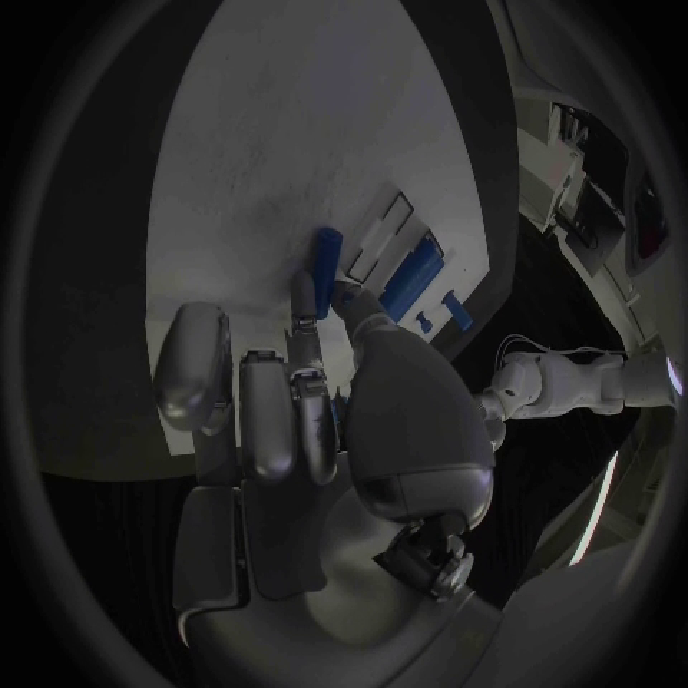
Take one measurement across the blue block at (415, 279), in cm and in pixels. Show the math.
True size ≈ 2.4 cm
Edges: (399, 267), (425, 287)
Size in the image = √((425 − 399)² + (287 − 267)²) = 33 px
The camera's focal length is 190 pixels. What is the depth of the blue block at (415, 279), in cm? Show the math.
Depth = focal length × true size ÷ size in the image = 190 × 2.4 ÷ 33 = 13.8 cm
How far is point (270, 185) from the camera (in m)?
0.079
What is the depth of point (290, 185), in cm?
8.3
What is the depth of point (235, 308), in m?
0.114
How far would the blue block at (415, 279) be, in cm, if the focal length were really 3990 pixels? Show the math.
Depth = focal length × true size ÷ size in the image = 3990 × 2.4 ÷ 33 = 290.2 cm
